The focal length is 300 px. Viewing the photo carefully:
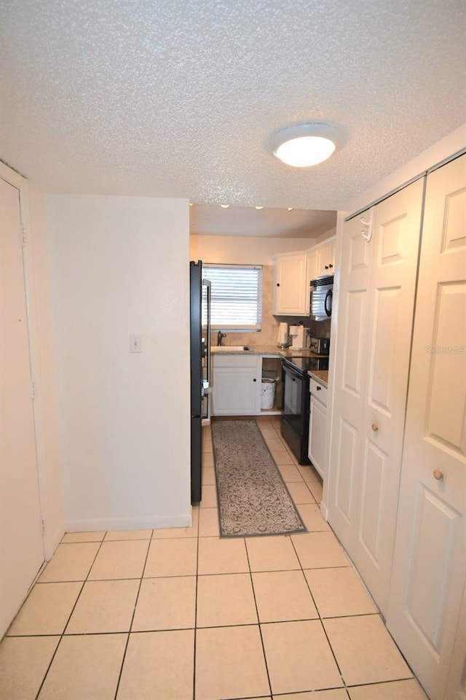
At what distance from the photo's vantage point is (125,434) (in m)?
2.00

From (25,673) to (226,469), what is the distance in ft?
5.96

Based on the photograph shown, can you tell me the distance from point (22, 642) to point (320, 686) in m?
1.32

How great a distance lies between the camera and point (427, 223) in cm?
121

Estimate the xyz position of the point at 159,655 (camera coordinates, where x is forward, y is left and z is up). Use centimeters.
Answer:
(131, 32, -134)

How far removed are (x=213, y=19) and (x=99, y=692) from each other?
2.24 metres

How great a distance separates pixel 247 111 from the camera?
103 cm

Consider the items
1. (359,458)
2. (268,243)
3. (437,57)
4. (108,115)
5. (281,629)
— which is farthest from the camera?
(268,243)

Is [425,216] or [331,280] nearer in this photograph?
[425,216]

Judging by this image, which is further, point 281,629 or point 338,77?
point 281,629

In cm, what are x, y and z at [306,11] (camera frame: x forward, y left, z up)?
(69, -17, 78)

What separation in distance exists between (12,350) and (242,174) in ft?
4.74

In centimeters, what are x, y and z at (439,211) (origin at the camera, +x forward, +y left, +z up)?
(115, -80, 53)

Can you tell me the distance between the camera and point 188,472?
6.81 ft

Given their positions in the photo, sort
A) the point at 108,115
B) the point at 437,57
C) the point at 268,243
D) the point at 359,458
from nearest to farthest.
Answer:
the point at 437,57, the point at 108,115, the point at 359,458, the point at 268,243

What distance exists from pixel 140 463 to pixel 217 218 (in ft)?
8.18

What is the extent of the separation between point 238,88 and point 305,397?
2.35 metres

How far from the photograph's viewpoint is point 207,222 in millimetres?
3348

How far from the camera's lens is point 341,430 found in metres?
1.97

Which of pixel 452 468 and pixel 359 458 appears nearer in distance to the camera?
pixel 452 468

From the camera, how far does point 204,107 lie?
1014mm

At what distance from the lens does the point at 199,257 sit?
3994mm

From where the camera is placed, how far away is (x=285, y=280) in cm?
383
